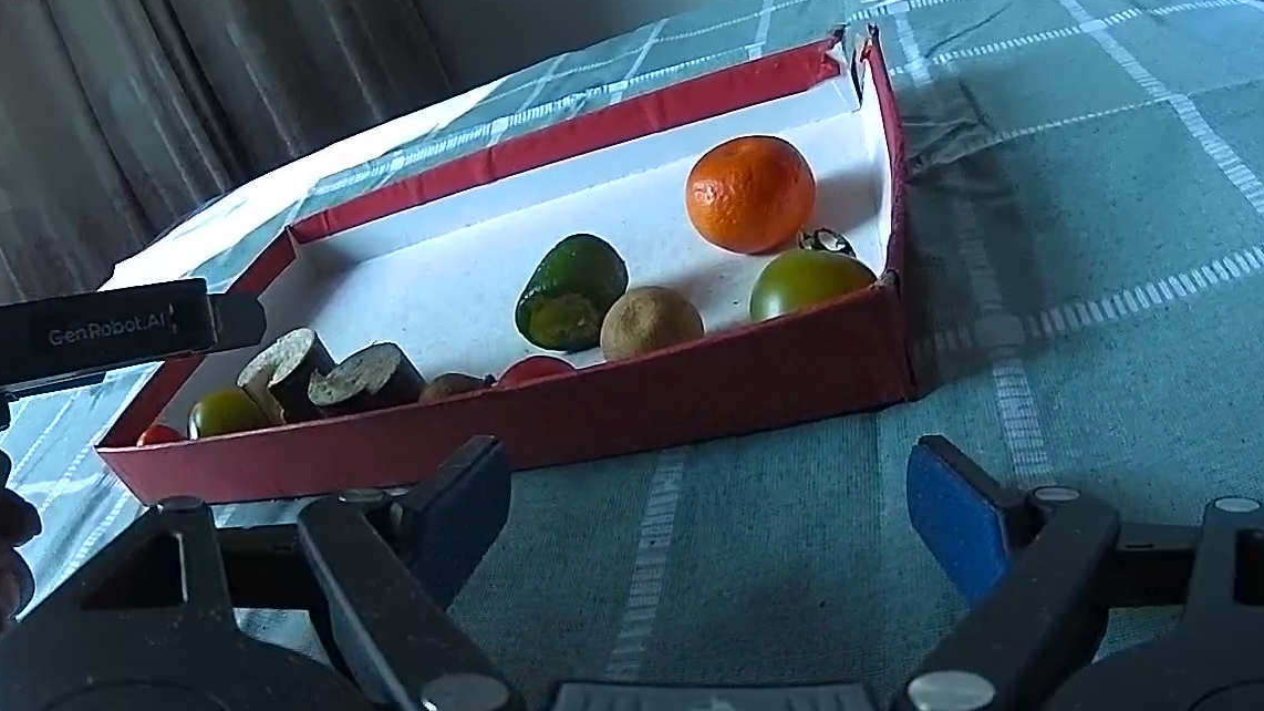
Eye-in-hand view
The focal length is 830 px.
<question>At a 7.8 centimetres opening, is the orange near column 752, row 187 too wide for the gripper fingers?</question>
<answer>No.</answer>
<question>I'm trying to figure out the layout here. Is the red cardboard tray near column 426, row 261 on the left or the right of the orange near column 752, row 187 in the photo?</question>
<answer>Left.</answer>
